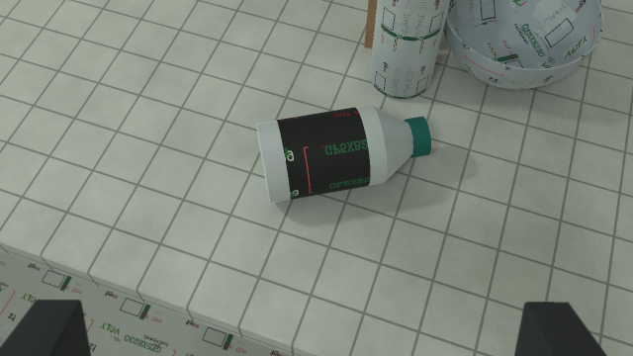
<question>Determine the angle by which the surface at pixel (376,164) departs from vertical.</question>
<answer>29 degrees</answer>
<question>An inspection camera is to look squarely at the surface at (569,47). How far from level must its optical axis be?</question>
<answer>34 degrees</answer>
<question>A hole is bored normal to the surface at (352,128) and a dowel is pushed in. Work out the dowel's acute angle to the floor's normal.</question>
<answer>3 degrees</answer>
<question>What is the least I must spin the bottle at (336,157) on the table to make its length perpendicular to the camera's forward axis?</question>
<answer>11 degrees</answer>
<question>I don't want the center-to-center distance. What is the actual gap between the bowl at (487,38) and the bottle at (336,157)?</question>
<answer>62 mm</answer>
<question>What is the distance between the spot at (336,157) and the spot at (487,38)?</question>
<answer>211 mm</answer>
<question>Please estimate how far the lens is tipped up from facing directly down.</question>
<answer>30 degrees</answer>
